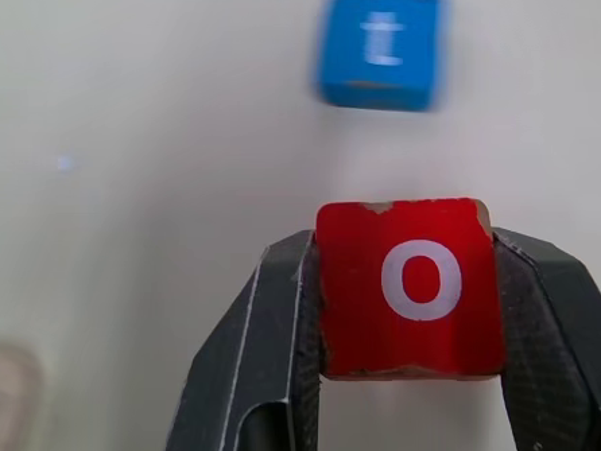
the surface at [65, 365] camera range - 4.6 in
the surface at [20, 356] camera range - 4.6 in
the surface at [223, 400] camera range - 2.5 in
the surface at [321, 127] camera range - 5.3 in
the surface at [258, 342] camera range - 2.7 in
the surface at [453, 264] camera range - 3.7 in
